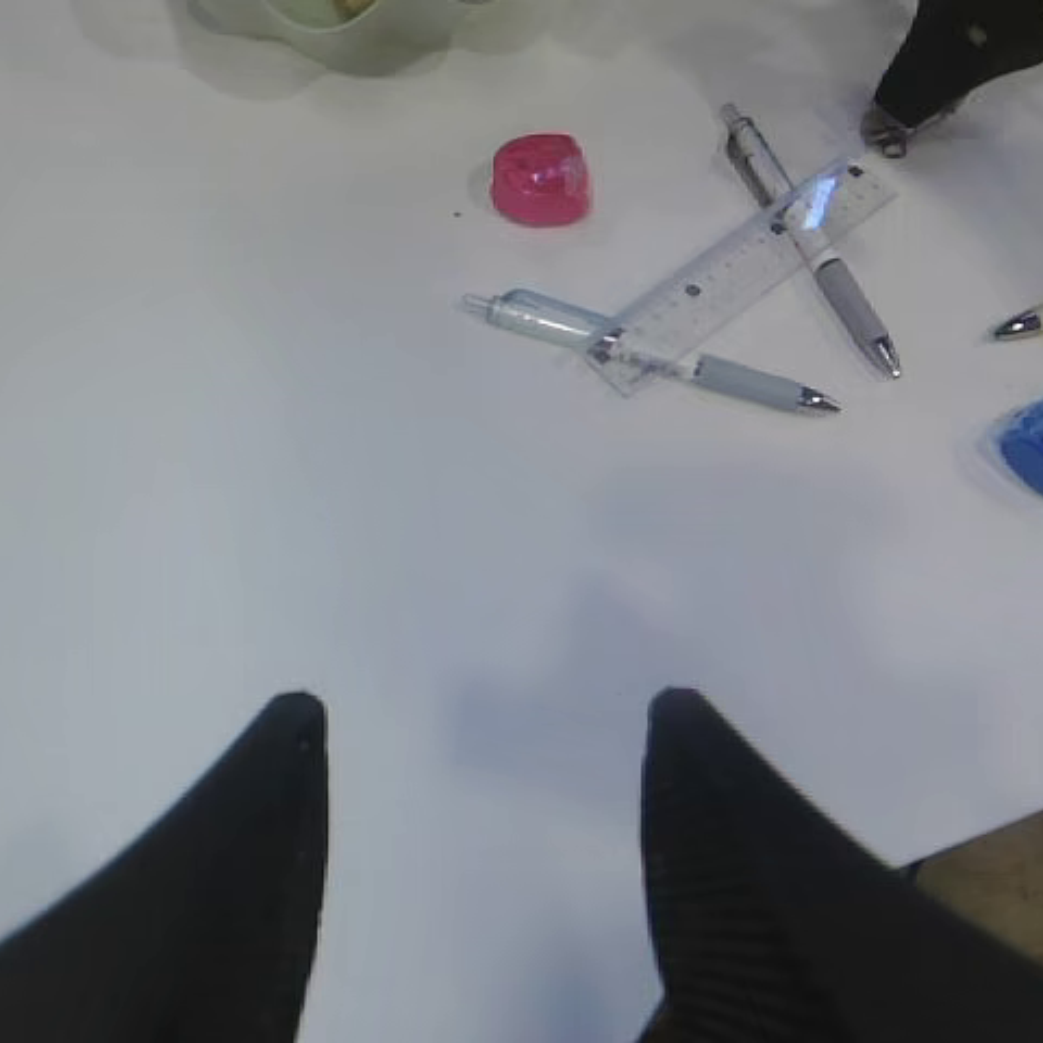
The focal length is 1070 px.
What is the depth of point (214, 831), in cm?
8.7
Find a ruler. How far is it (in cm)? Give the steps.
Position in the image: (718, 283)
Endpoints: (735, 231), (774, 286)
Size in the image = sqrt((774 - 735)**2 + (286 - 231)**2) = 67 px
True size ~ 2.9 cm
Depth = focal length * true size / size in the image = 1070 * 2.9 / 67 = 46.3 cm
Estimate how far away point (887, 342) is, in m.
0.420
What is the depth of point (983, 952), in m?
0.071
